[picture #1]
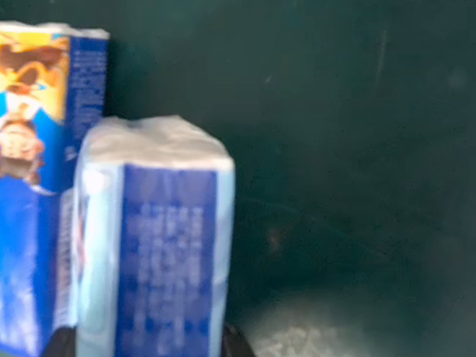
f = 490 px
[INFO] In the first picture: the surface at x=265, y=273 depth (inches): 5.1
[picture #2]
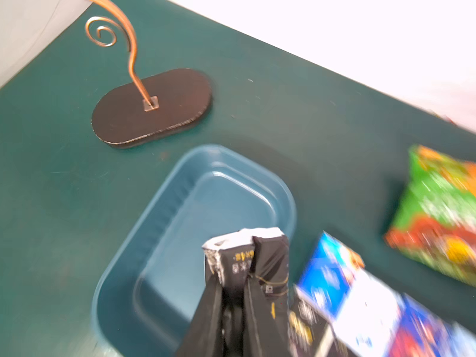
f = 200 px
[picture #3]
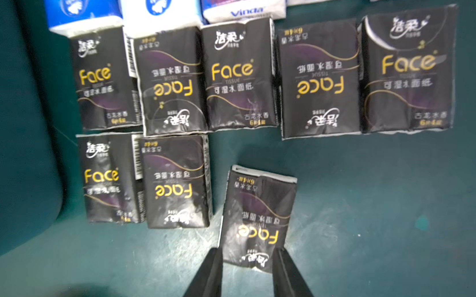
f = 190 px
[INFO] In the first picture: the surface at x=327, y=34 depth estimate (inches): 4.7
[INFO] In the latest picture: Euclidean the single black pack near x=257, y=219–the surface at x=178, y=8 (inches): 5.2
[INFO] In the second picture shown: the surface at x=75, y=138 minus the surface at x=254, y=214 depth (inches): 2.1
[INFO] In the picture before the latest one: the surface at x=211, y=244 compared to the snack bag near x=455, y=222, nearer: surface at x=211, y=244
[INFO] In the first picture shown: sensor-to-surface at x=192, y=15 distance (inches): 4.8
